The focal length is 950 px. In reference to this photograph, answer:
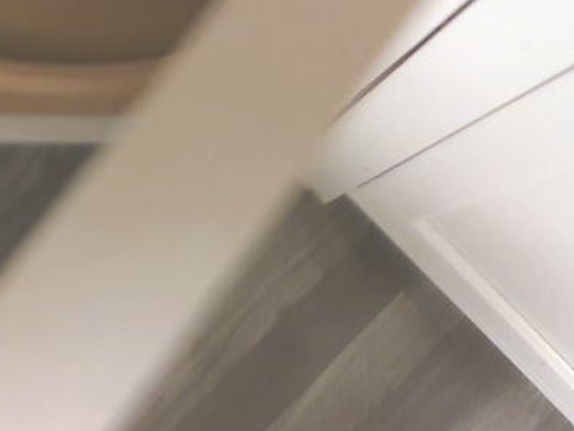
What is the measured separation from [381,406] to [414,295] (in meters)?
0.113

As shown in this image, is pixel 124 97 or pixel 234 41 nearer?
pixel 234 41

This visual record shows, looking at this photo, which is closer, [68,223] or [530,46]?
[68,223]

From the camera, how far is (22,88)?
2.404 ft

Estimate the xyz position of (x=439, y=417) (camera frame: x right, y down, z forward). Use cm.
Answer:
(14.8, 19.7, 93.5)

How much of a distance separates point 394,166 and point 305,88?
0.645 meters

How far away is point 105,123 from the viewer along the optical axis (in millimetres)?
800

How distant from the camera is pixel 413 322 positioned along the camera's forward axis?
3.078 ft

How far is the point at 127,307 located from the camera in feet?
0.346

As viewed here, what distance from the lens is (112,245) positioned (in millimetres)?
105

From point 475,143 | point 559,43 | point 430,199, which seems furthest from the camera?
point 430,199

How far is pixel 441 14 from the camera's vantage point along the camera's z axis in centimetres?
53.6

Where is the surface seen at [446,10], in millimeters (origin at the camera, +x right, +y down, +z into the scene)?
(85, -110, 528)

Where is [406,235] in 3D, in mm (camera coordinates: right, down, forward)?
(104, 18, 843)

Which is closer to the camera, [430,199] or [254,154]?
[254,154]

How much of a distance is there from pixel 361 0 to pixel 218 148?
25 millimetres

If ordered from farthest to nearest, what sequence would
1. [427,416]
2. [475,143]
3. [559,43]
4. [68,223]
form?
[427,416]
[475,143]
[559,43]
[68,223]

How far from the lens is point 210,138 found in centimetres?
10.9

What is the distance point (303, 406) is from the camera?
2.978 feet

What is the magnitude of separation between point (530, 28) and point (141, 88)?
1.172 feet

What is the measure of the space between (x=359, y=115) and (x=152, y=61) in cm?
17.1

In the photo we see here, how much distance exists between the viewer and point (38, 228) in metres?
0.872
